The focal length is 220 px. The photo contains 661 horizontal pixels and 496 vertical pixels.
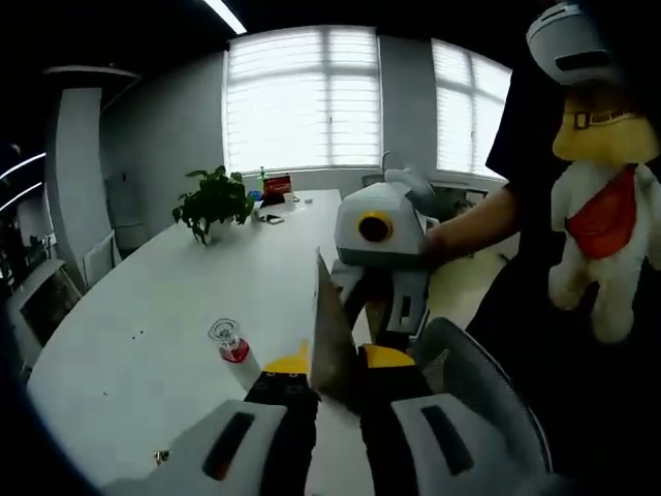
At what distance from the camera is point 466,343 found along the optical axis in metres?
0.221

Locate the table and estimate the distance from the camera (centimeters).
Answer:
(155, 310), 47.0 centimeters

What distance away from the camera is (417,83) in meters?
1.868

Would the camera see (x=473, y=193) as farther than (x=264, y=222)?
Yes

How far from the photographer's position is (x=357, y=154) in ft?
7.553

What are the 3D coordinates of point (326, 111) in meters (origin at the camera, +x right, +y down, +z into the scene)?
(-0.097, -1.498, 2.069)

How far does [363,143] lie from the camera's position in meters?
2.246

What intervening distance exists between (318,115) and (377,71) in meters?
0.900

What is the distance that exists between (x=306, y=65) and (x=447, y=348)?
2728 mm

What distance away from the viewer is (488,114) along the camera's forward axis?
6.586 ft

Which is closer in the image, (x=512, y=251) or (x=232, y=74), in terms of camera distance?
(x=232, y=74)

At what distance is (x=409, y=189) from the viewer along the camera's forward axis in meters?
0.164

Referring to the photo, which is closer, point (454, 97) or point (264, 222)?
point (264, 222)

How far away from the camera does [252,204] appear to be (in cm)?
104.7

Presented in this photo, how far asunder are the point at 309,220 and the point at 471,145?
2482mm

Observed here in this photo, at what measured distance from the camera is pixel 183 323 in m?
0.443

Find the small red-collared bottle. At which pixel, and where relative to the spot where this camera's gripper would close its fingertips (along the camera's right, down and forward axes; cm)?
[231,349], offset (-13.5, 8.5, 11.9)

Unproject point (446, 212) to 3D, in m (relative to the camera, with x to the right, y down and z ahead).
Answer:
(1.259, -0.398, 2.232)

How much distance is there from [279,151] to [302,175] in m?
0.386
